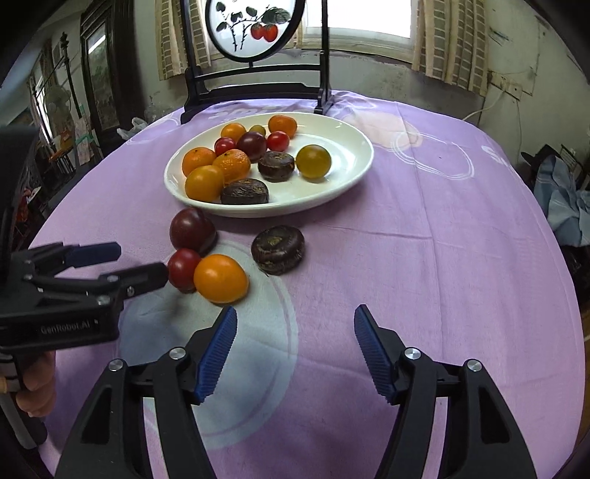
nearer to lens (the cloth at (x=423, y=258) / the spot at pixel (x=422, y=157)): The cloth at (x=423, y=258).
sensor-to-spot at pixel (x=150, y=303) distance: 15.9 centimeters.
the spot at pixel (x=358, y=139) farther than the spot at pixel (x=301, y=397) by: 14.6 centimeters.
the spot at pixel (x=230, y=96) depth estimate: 44.9 centimeters.
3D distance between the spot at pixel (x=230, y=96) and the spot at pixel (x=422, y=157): 45.8 centimeters.
